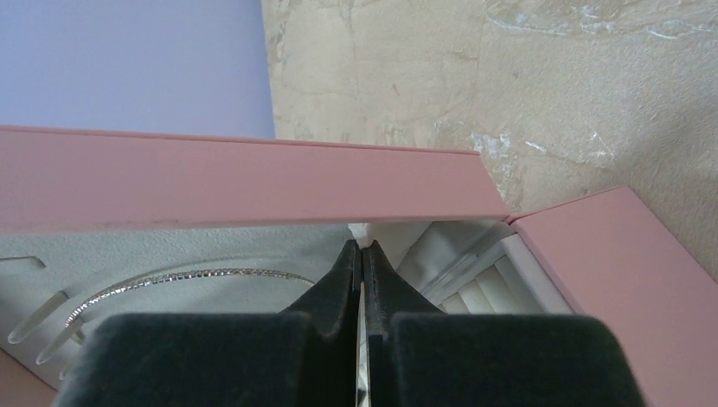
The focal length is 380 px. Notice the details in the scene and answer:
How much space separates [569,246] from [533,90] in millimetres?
99

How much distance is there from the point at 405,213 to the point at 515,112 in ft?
0.416

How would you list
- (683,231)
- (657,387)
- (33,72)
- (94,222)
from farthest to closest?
(33,72)
(683,231)
(657,387)
(94,222)

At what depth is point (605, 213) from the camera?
0.466 ft

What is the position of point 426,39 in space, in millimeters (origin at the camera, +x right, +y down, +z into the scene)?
(45, -109, 249)

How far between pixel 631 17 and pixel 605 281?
0.109 m

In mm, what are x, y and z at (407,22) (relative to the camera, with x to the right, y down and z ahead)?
(34, -126, 262)

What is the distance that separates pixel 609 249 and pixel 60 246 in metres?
0.184

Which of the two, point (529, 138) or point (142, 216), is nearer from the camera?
point (142, 216)

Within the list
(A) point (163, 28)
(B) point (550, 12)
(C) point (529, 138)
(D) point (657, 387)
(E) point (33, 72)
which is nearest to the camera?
(D) point (657, 387)

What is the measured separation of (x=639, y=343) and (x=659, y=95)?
3.88 inches

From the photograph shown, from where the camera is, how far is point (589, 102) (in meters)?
0.168

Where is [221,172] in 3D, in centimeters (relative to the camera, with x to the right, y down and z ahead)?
(-3.5, -0.8, 9.7)

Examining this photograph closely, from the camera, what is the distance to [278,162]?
105 mm

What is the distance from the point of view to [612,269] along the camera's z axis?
0.125m

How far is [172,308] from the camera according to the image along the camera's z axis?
0.165 m

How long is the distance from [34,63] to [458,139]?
468 millimetres

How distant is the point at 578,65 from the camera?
0.170 m

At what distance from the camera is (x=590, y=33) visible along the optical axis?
0.163 meters

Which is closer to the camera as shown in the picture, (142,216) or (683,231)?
(142,216)

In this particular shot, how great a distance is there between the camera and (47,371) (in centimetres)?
17.9

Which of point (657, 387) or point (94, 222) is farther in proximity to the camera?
point (657, 387)

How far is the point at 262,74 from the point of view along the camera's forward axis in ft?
1.754
